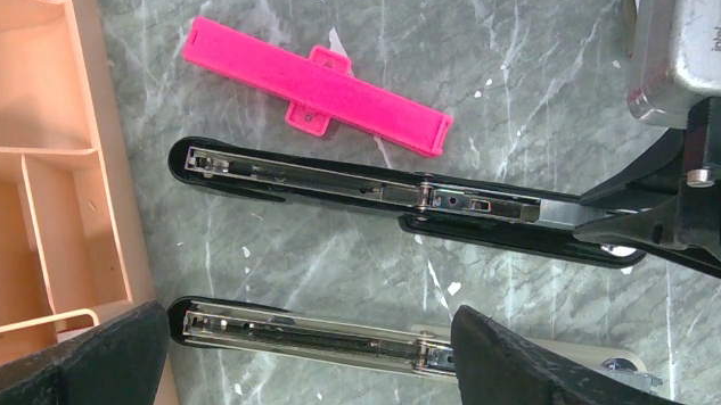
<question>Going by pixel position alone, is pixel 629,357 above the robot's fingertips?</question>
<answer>No</answer>
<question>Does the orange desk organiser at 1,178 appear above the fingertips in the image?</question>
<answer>Yes</answer>
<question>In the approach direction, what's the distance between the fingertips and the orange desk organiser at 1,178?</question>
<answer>11.0cm</answer>
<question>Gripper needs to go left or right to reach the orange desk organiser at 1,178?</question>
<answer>Left</answer>
